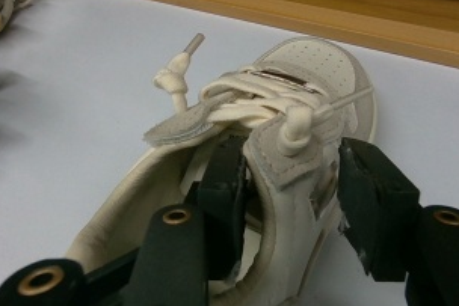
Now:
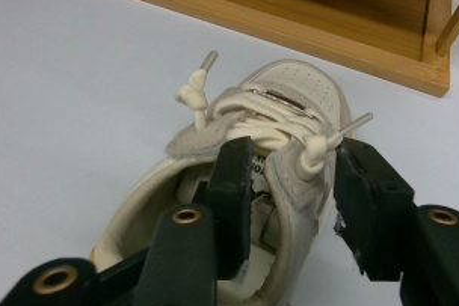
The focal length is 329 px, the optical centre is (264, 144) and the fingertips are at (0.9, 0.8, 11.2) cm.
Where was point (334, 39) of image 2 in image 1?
out of view
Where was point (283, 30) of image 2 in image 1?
[415, 40]
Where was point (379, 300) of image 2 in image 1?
out of view
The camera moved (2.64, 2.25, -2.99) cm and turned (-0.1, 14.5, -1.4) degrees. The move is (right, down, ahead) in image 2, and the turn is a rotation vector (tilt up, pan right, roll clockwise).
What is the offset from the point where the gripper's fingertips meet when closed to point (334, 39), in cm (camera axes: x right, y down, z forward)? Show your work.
Same point in image 1: out of view, so can't triangulate
Depth ≈ 23.8 cm
Right of the camera = (x - centre x) · depth / focal length = (334 - 264) · 23.8 / 329 = 5.1 cm
Down from the camera = (y - centre y) · depth / focal length = (39 - 144) · 23.8 / 329 = -7.6 cm
From the fingertips = (right, down, depth) - fingertips = (5.1, -7.6, 23.8) - (0.9, 0.8, 11.2) = (4.2, -8.4, 12.6) cm
Is that point where the fingertips would close? no
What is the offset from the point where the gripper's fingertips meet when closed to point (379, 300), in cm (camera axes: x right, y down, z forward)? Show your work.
Same point in image 1: out of view, so can't triangulate
Depth ≈ 14.3 cm
Right of the camera ≈ 5.1 cm
Down from the camera ≈ 6.9 cm
From the fingertips = (right, down, depth) - fingertips = (5.1, 6.9, 14.3) - (0.9, 0.8, 11.2) = (4.2, 6.1, 3.1) cm
Is that point where the fingertips would close? no
